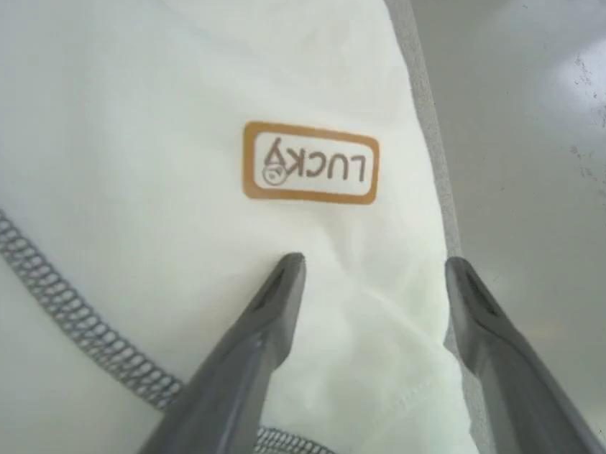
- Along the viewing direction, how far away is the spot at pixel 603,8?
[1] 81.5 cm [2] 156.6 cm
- 1
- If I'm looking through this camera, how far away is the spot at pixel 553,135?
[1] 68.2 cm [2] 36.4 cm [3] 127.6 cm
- 1
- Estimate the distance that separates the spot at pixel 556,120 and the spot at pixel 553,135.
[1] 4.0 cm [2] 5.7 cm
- 1
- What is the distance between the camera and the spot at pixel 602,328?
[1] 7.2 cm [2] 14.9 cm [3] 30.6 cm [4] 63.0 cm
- 4
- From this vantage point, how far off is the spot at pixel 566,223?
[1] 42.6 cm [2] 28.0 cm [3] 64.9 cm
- 3
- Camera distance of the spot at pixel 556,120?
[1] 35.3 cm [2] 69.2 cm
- 2
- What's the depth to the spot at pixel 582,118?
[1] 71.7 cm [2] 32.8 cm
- 1
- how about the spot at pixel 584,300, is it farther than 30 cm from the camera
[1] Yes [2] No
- 1
